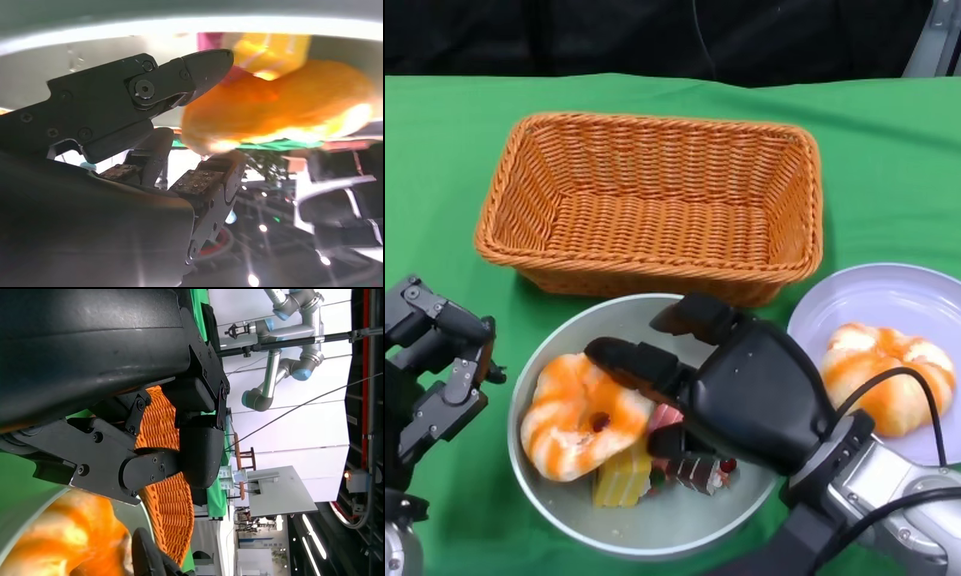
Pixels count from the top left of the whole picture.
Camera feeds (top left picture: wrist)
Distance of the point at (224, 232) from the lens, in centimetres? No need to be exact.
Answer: Looks like 500 cm.
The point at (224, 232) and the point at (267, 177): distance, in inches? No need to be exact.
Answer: Roughly 71 in.
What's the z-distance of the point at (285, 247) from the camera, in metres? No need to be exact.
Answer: 4.11 m from the camera.
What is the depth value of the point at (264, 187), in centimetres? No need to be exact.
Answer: Somewhere near 554 cm.
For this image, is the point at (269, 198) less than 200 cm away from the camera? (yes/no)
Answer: No
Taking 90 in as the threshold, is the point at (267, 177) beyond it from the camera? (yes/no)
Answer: Yes
